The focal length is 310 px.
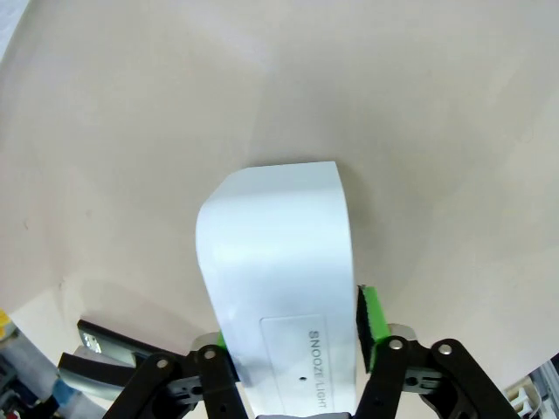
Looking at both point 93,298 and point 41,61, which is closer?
point 41,61

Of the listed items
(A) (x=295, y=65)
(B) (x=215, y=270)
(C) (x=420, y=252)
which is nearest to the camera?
(B) (x=215, y=270)

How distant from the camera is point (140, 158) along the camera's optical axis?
15.6 centimetres

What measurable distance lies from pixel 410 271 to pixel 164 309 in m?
0.161

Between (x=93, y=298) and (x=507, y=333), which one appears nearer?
(x=507, y=333)

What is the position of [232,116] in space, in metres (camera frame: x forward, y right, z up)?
(0.142, -0.025, 0.052)

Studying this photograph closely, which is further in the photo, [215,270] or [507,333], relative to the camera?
[507,333]

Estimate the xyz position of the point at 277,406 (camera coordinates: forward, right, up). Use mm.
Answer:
(118, -4, -76)

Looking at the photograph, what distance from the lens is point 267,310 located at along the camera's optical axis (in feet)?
0.317

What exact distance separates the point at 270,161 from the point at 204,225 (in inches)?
2.63

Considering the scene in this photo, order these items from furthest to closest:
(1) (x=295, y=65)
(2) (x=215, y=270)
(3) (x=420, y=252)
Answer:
(3) (x=420, y=252) > (1) (x=295, y=65) > (2) (x=215, y=270)

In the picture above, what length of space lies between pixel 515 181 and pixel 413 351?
0.359 feet

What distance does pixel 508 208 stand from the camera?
143mm

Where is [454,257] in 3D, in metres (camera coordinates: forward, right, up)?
(0.159, 0.095, -0.018)

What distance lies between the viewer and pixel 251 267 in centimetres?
9.1

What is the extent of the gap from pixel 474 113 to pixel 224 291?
13.6 centimetres

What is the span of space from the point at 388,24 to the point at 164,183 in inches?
5.41

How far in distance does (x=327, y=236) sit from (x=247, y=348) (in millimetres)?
50

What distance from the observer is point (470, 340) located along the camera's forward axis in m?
0.184

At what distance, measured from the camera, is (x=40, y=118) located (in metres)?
0.151

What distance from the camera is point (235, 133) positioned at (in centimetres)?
14.5

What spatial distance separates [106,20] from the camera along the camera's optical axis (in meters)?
0.124

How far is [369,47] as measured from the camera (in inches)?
4.77
